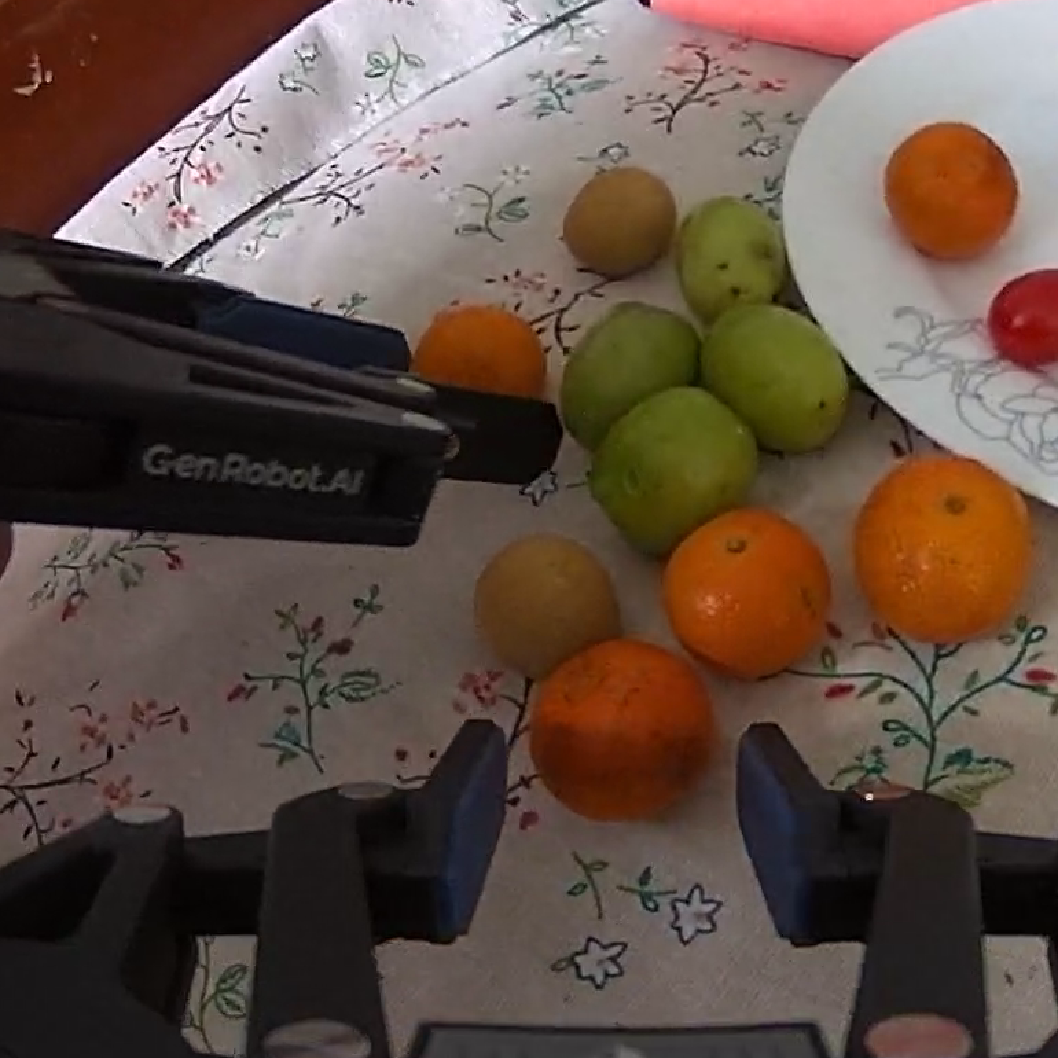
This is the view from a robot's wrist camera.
**Question:** Grasp planning: width of the small orange @ 946,539?
Options: 1.5cm | 6.7cm | 3.1cm
**Answer:** 3.1cm

